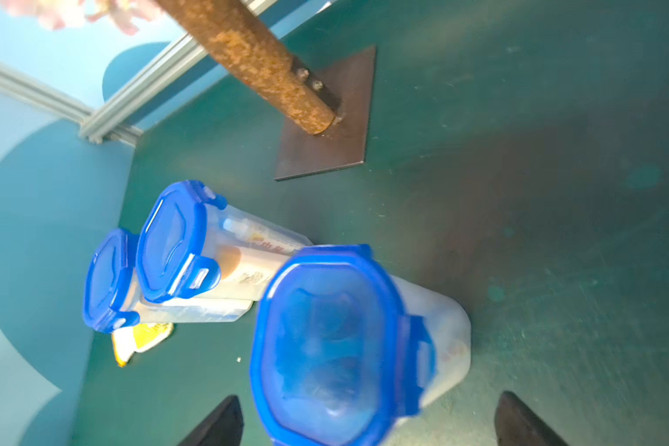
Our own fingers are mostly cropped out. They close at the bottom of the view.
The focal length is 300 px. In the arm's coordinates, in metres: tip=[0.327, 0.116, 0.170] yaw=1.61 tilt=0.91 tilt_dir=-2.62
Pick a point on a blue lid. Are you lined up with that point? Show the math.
Blue lid: at (336, 381)
Going straight down, the gripper lands at: (382, 409)
Offset right in the image: about -0.022 m
Offset up in the image: about 0.008 m
Image right, in the arm's axes = (cos(yaw), sin(yaw)) = (cos(1.61), sin(1.61)) = (-0.039, 0.999)
Image up, in the arm's axes = (-sin(yaw), cos(yaw)) = (-0.999, -0.039)
Move = offset right * image right + offset up * image up = -0.022 * (-0.039, 0.999) + 0.008 * (-0.999, -0.039) = (-0.007, -0.022) m
Goal = tip + move = (0.327, 0.116) + (-0.007, -0.022) = (0.320, 0.094) m
Length of the move = sqrt((-0.007)^2 + (-0.022)^2) = 0.023 m
Lined up (within 0.02 m)? 0.023 >= 0.02, so no
